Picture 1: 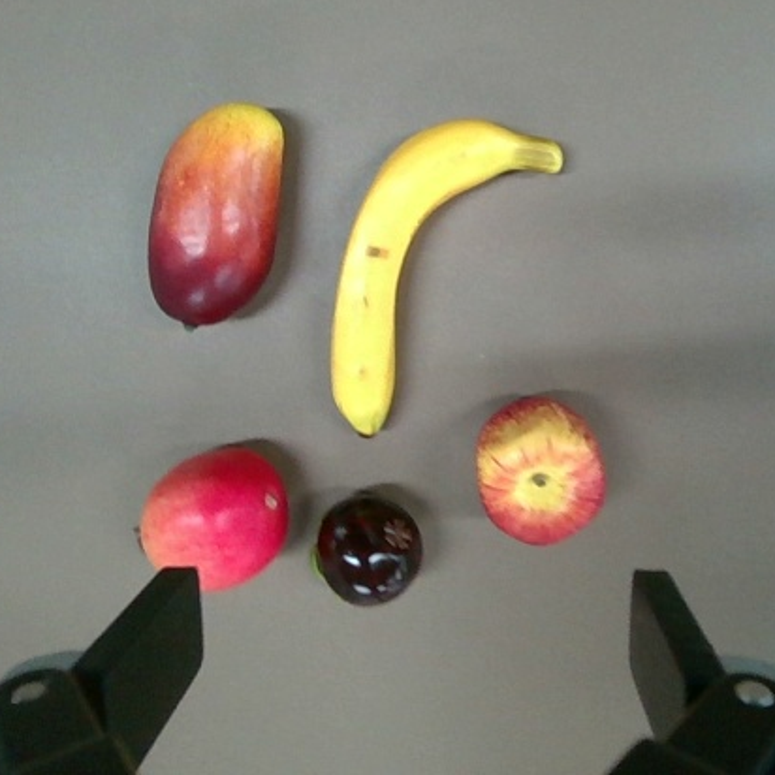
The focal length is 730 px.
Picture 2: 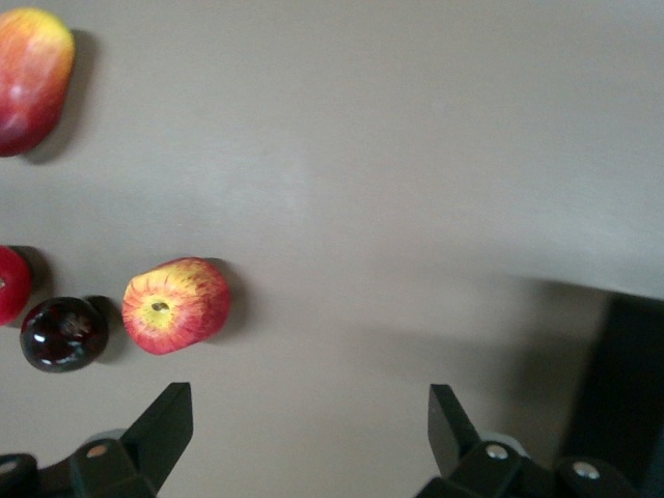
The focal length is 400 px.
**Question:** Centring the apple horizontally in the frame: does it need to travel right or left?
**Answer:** Right

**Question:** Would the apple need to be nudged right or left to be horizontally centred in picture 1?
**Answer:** Left

